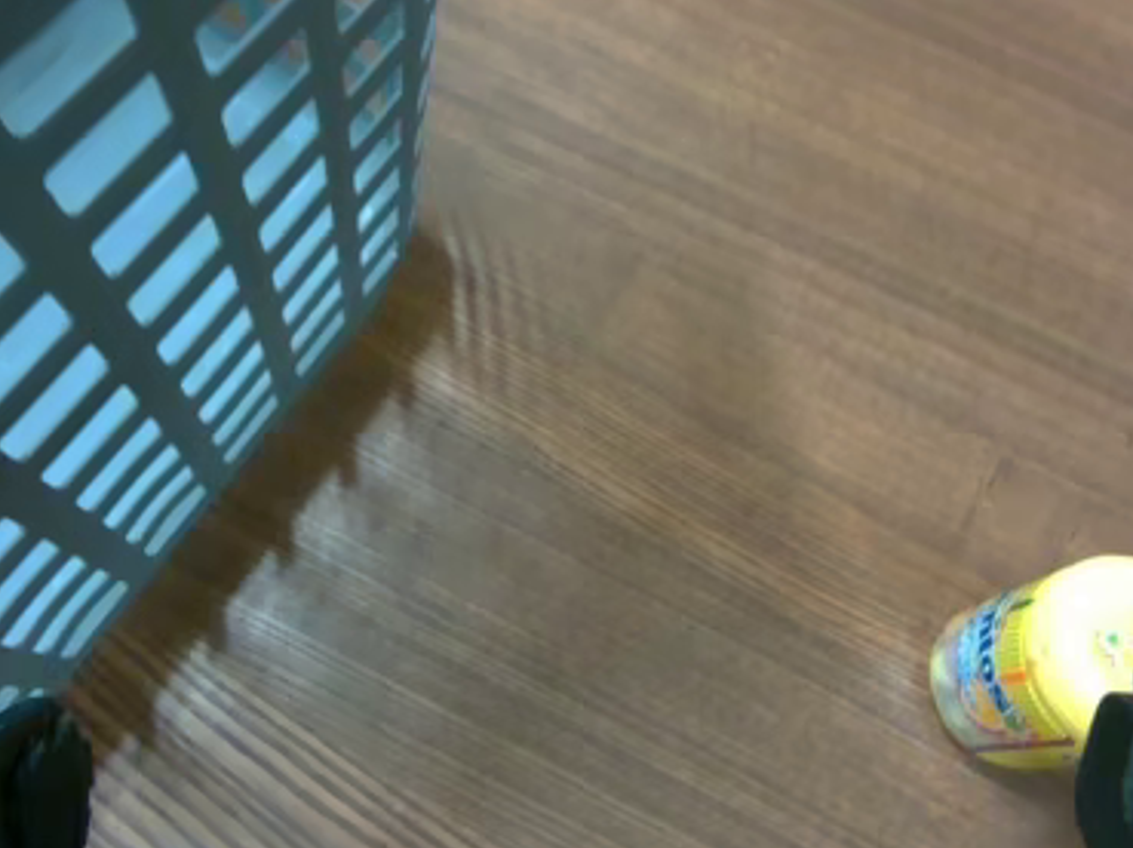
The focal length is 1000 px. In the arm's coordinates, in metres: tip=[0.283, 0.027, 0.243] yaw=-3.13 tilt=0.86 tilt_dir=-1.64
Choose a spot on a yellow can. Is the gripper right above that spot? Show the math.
Yellow can: at (1113, 628)
Where the gripper would land: (507, 801)
Offset right in the picture ≈ 0.163 m
Offset up in the picture ≈ 0.043 m
Picture right, in the arm's axes = (cos(yaw), sin(yaw)) = (cos(-3.13), sin(-3.13)) = (-1.000, -0.012)
Picture up, in the arm's axes = (-sin(yaw), cos(yaw)) = (0.012, -1.000)
Move = offset right * picture right + offset up * picture up = 0.163 * (-1.000, -0.012) + 0.043 * (0.012, -1.000) = (-0.162, -0.045) m
Target = tip + move = (0.283, 0.027) + (-0.162, -0.045) = (0.121, -0.018) m
Length of the move = sqrt((-0.162)^2 + (-0.045)^2) = 0.168 m
Lined up (within 0.02 m)? 0.168 >= 0.02, so no
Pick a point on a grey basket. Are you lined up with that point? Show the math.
Grey basket: at (7, 216)
Where the gripper would land: (507, 801)
Offset right in the picture ≈ -0.086 m
Offset up in the picture ≈ 0.079 m
Picture right, in the arm's axes = (cos(yaw), sin(yaw)) = (cos(-3.13), sin(-3.13)) = (-1.000, -0.012)
Picture up, in the arm's axes = (-sin(yaw), cos(yaw)) = (0.012, -1.000)
Move = offset right * picture right + offset up * picture up = -0.086 * (-1.000, -0.012) + 0.079 * (0.012, -1.000) = (0.087, -0.078) m
Target = tip + move = (0.283, 0.027) + (0.087, -0.078) = (0.370, -0.051) m
Length of the move = sqrt(0.087^2 + (-0.078)^2) = 0.117 m
Lined up (within 0.02 m)? 0.117 >= 0.02, so no
